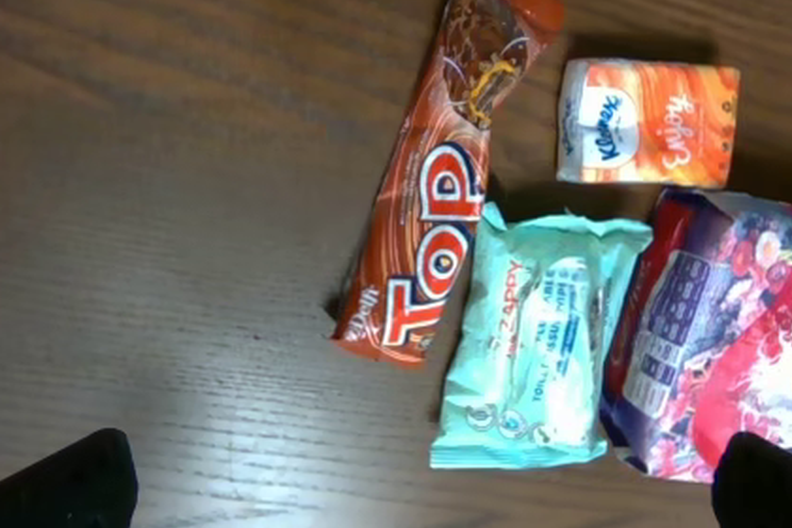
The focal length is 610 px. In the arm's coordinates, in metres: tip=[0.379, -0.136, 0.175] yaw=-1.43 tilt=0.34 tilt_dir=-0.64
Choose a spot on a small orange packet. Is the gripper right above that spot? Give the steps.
Small orange packet: pixel (645, 110)
Where the gripper would land: (317, 238)
Offset right in the image ≈ 0.131 m
Offset up in the image ≈ 0.057 m
Image right, in the arm's axes = (cos(yaw), sin(yaw)) = (cos(-1.43), sin(-1.43)) = (0.140, -0.990)
Image up, in the arm's axes = (-sin(yaw), cos(yaw)) = (0.990, 0.140)
Move = offset right × image right + offset up × image up = 0.131 × (0.140, -0.990) + 0.057 × (0.990, 0.140) = (0.075, -0.122) m
Target = tip + move = (0.379, -0.136) + (0.075, -0.122) = (0.454, -0.258) m
Length of the move = √(0.075² + (-0.122)²) = 0.143 m
Lined up (within 0.02 m)? 0.143 ≥ 0.02, so no
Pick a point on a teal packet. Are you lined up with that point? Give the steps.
Teal packet: pixel (553, 268)
Where the gripper would land: (317, 238)
Offset right in the image ≈ 0.095 m
Offset up in the image ≈ -0.008 m
Image right, in the arm's axes = (cos(yaw), sin(yaw)) = (cos(-1.43), sin(-1.43)) = (0.140, -0.990)
Image up, in the arm's axes = (-sin(yaw), cos(yaw)) = (0.990, 0.140)
Move = offset right × image right + offset up × image up = 0.095 × (0.140, -0.990) + (-0.008) × (0.990, 0.140) = (0.005, -0.095) m
Target = tip + move = (0.379, -0.136) + (0.005, -0.095) = (0.384, -0.231) m
Length of the move = √(0.005² + (-0.095)²) = 0.095 m
Lined up (within 0.02 m)? 0.095 ≥ 0.02, so no
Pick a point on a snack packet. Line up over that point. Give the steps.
Snack packet: pixel (779, 287)
Where the gripper would land: (317, 238)
Offset right in the image ≈ 0.182 m
Offset up in the image ≈ -0.013 m
Image right, in the arm's axes = (cos(yaw), sin(yaw)) = (cos(-1.43), sin(-1.43)) = (0.140, -0.990)
Image up, in the arm's axes = (-sin(yaw), cos(yaw)) = (0.990, 0.140)
Move = offset right × image right + offset up × image up = 0.182 × (0.140, -0.990) + (-0.013) × (0.990, 0.140) = (0.013, -0.182) m
Target = tip + move = (0.379, -0.136) + (0.013, -0.182) = (0.392, -0.318) m
Length of the move = √(0.013² + (-0.182)²) = 0.182 m
Lined up already (within 0.02 m)? 0.182 ≥ 0.02, so no
